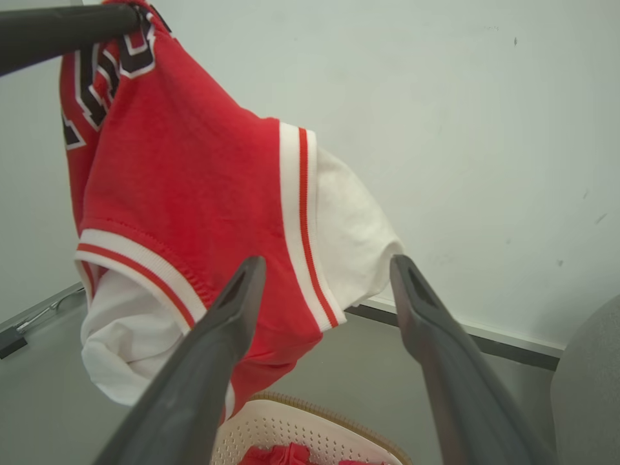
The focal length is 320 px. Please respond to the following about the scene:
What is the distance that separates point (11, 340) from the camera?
2.353 ft

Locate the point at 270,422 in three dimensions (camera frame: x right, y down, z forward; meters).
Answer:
(-0.062, 0.295, 0.466)

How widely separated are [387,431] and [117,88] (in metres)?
0.59

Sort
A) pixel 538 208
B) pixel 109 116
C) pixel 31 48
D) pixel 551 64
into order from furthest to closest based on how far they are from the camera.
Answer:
1. pixel 538 208
2. pixel 551 64
3. pixel 109 116
4. pixel 31 48

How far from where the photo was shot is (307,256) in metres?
0.17

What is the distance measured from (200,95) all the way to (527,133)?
0.48m

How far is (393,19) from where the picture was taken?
48.7 cm

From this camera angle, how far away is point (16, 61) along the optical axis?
0.12 m

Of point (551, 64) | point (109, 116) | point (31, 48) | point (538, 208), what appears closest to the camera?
point (31, 48)

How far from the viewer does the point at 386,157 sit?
573 millimetres

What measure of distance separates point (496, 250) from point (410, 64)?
1.139ft

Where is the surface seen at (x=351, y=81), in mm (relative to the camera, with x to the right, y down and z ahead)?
(73, -262, 555)

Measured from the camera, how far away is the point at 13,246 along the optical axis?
703mm

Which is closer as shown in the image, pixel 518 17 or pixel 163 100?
pixel 163 100

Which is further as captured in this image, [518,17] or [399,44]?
[399,44]

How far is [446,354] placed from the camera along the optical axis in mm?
69

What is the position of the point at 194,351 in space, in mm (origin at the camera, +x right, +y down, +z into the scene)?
(-28, 29, 76)

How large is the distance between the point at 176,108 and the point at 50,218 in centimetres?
79.3

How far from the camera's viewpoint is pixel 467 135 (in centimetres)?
49.1

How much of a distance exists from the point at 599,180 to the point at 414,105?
11.84 inches

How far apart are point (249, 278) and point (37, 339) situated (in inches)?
37.61

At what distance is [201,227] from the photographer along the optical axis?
172 mm

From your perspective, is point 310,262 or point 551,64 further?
point 551,64
